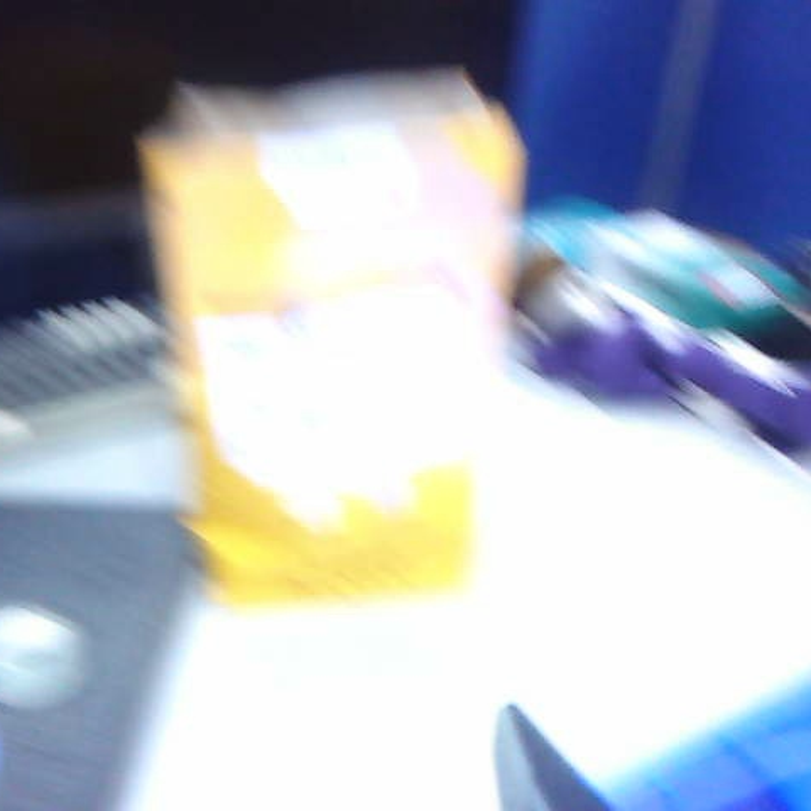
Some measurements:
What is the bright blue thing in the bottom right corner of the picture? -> A blue surface with a grid pattern
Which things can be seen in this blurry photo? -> A boxy package, a white surface, a blue gridded surface, a dark grey surface, a pale round object, and teal and purple items
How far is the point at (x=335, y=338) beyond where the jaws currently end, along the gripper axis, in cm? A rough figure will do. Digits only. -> 25
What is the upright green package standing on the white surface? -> The upright package is yellow-orange, not green.
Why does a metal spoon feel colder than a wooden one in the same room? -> Metal conducts heat away from your hand faster than wood does.
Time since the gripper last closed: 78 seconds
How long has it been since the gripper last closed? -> It has been 78 seconds since the gripper last closed.
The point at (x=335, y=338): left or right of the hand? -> right
